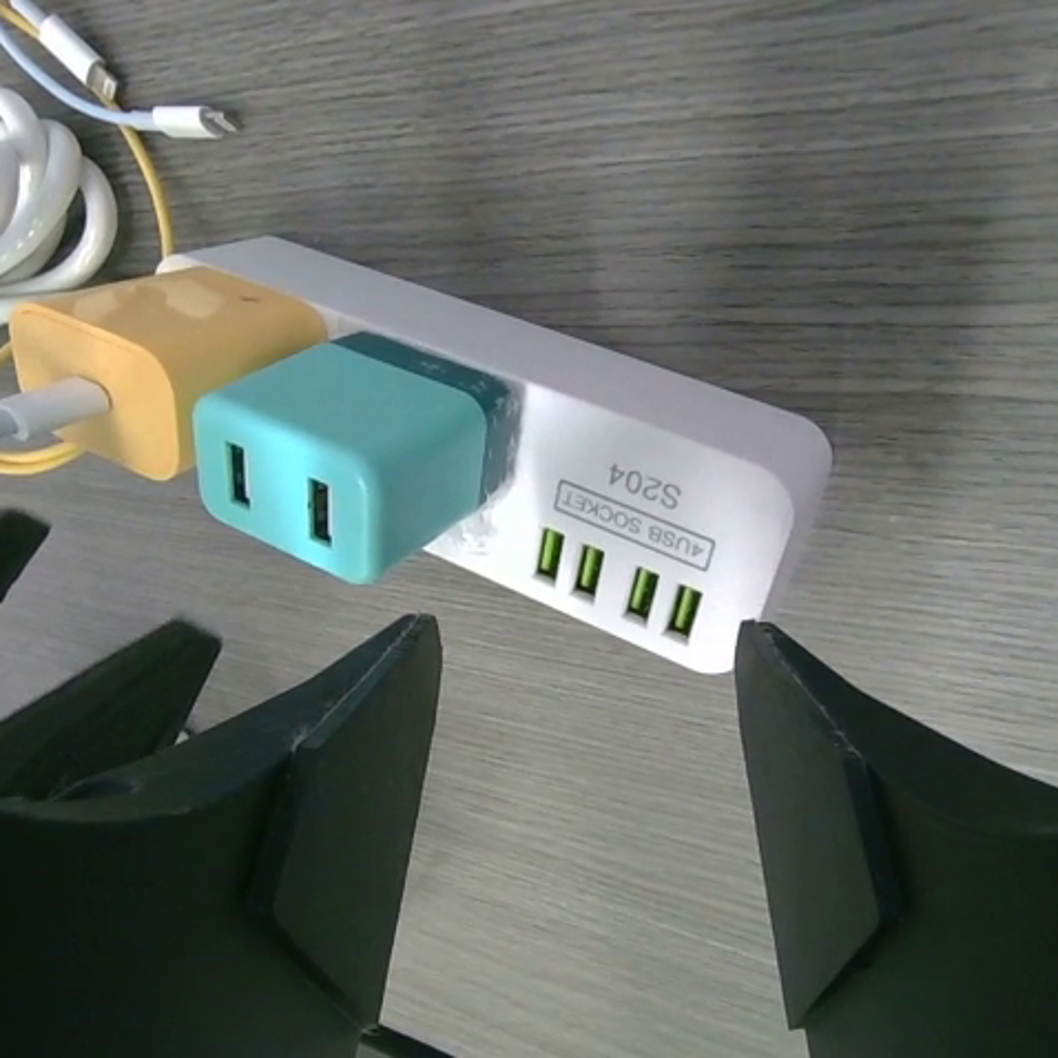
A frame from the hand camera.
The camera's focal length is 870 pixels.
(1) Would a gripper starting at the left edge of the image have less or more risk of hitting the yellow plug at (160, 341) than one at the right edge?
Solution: More
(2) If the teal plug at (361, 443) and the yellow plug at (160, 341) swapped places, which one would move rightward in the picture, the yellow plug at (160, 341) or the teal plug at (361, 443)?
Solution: The yellow plug
